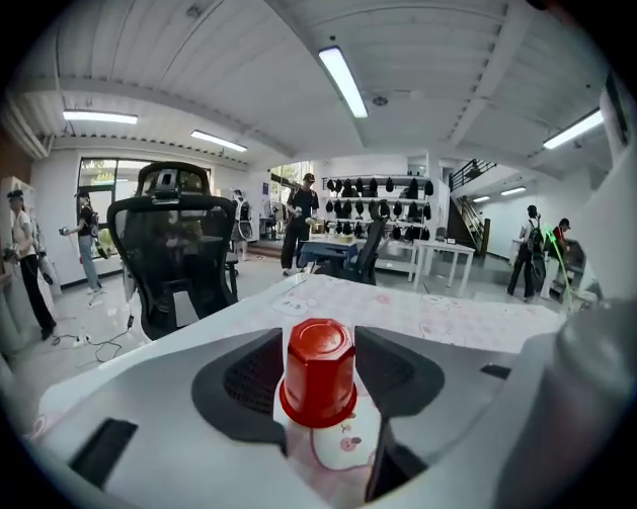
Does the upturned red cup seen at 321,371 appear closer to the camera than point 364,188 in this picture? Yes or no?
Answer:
yes
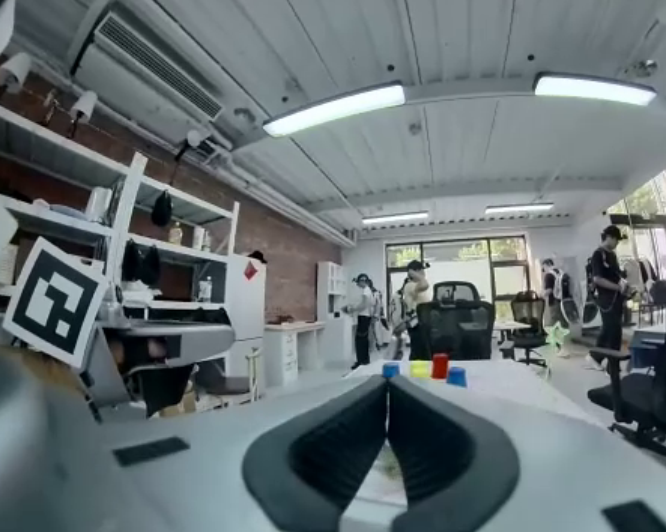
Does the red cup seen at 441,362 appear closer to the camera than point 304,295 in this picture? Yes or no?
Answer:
yes
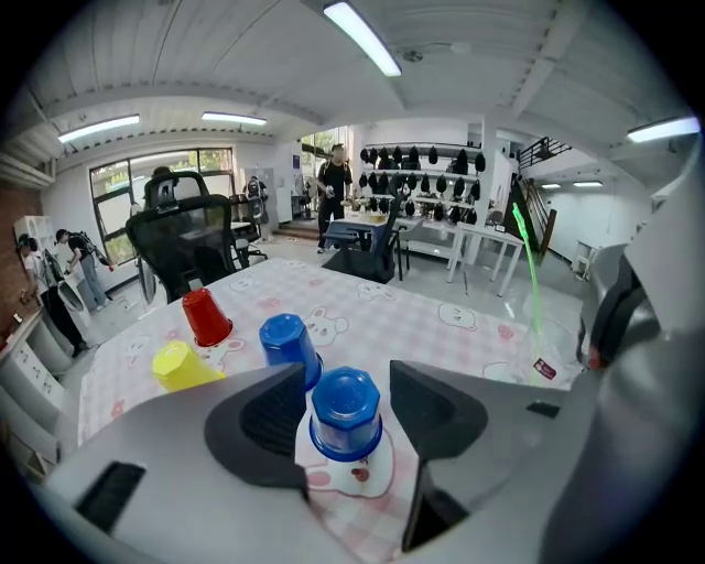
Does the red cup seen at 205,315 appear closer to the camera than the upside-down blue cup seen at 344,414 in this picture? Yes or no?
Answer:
no
